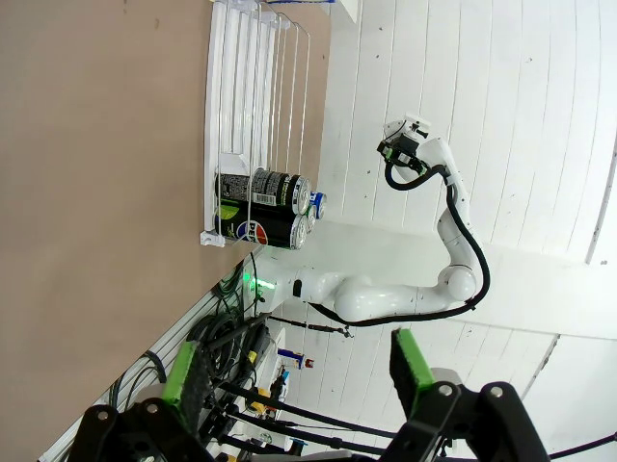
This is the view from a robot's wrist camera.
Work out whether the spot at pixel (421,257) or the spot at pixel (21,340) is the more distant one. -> spot at pixel (421,257)
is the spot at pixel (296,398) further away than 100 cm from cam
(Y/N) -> Y.
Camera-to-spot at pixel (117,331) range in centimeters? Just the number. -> 35.8
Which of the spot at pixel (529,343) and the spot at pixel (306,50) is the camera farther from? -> spot at pixel (529,343)
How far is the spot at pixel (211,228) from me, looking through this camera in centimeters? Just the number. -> 52.7
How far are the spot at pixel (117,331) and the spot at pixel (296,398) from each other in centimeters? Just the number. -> 281.0
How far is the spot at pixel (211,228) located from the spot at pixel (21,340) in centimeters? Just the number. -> 33.7
